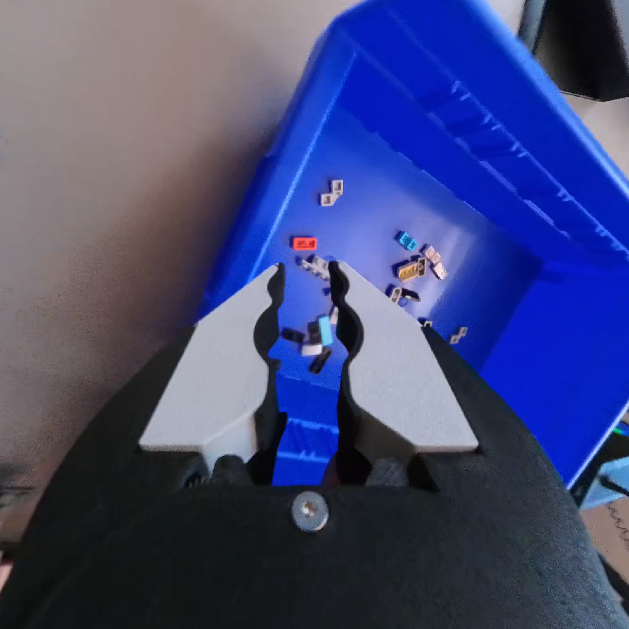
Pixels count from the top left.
How much greater is the camera distance to the spot at pixel (174,52) than to the spot at pixel (466,614)? [m] Format: JSON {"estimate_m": 0.110}
Tell me the distance from the viewpoint to the spot at pixel (354,449). [m] Format: JSON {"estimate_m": 0.127}
how far the spot at pixel (23,71) from the spot at pixel (466,614)
[m] Format: JSON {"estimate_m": 0.240}
I'm trying to figure out if the spot at pixel (103,448) or the spot at pixel (23,71) is closer to the camera. Which? Format: JSON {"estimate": "spot at pixel (103,448)"}
In the actual world, the spot at pixel (446,334) is how far from the spot at pixel (174,52)? [m] Format: JSON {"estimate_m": 0.281}
Please identify which of the spot at pixel (446,334) and the spot at pixel (57,489) is nearest the camera. Format: JSON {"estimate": "spot at pixel (57,489)"}
